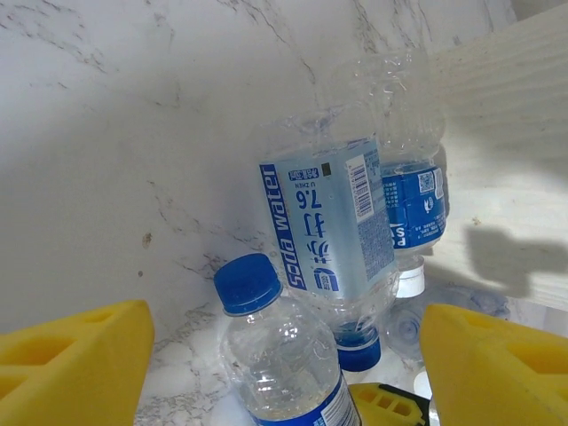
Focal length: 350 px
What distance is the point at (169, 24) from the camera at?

It's about 168 mm away.

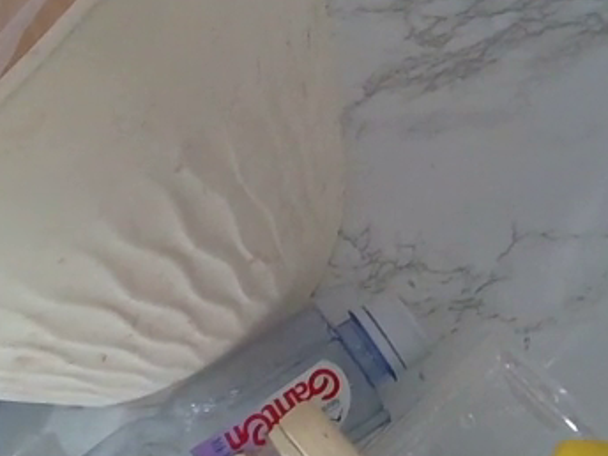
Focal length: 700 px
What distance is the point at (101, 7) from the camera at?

It's about 99 mm away.

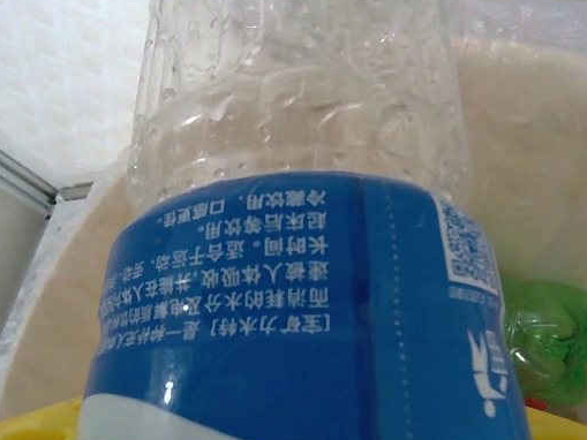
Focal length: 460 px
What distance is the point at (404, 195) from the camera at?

It's about 64 mm away.

